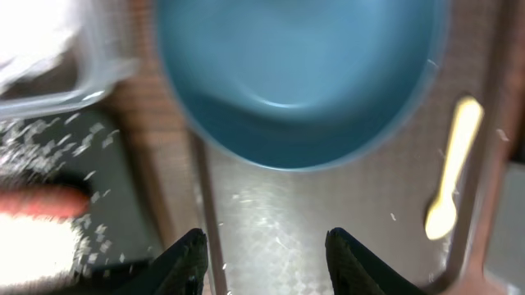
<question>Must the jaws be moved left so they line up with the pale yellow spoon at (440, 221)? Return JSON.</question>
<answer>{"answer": false}</answer>
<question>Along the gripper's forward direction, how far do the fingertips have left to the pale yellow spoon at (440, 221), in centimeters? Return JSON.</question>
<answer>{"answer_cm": 16.3}</answer>
